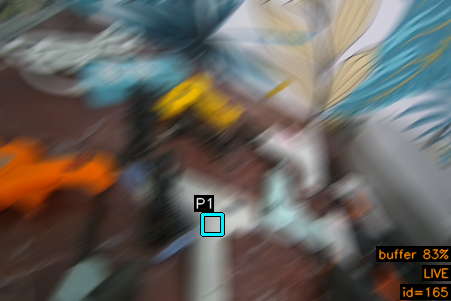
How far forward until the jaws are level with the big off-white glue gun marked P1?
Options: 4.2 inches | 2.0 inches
4.2 inches
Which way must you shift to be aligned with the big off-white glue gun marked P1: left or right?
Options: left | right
left
